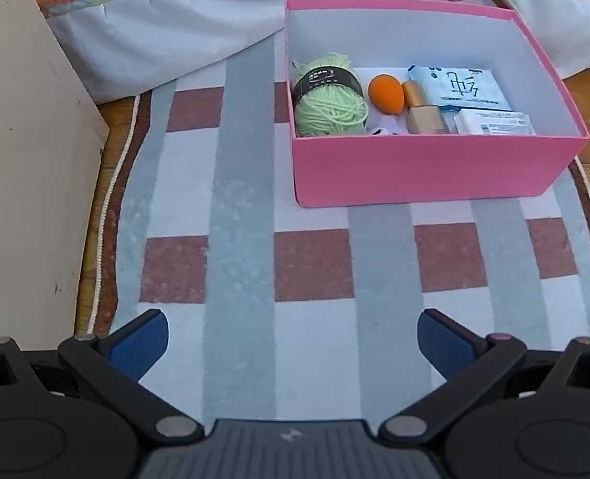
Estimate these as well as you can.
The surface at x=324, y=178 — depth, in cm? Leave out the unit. 34
